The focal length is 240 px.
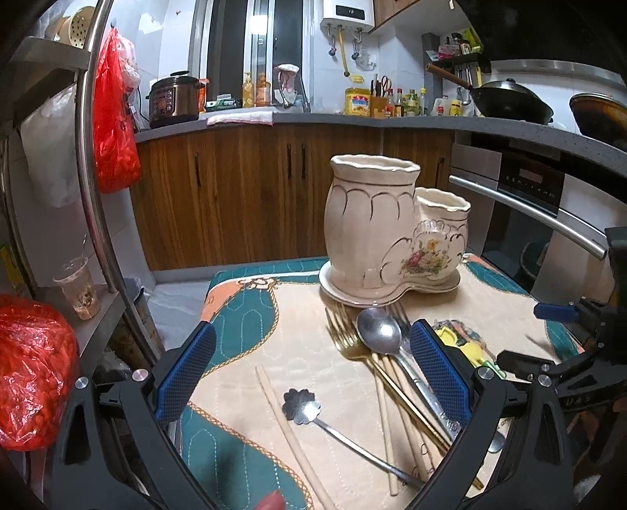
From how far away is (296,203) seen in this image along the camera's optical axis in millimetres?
1089

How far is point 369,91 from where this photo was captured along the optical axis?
1.22m

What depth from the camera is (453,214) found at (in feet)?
0.70

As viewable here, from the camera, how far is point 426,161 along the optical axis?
2.404 feet

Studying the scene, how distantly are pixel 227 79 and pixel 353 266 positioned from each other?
5.668 ft

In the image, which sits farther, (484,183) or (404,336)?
(484,183)

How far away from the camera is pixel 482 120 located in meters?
0.42

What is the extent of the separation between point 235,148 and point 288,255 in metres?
0.58

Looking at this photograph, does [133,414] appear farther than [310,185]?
No

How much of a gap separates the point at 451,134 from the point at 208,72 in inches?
62.79

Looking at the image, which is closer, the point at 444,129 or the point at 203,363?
the point at 203,363

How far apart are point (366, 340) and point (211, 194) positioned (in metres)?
0.99

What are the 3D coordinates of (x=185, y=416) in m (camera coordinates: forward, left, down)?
(0.133, 0.093, 0.118)

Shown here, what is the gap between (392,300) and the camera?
0.784 feet

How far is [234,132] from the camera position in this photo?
879 mm

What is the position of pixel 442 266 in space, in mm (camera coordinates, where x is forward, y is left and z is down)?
(239, -145, 10)

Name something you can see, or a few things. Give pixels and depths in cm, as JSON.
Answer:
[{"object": "loose chopstick", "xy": [290, 432], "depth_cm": 13.5}, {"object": "flower-headed spoon", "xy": [302, 406], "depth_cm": 15.5}, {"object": "cream ceramic holder", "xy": [376, 231], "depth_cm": 19.8}]

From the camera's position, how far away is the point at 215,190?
978 millimetres
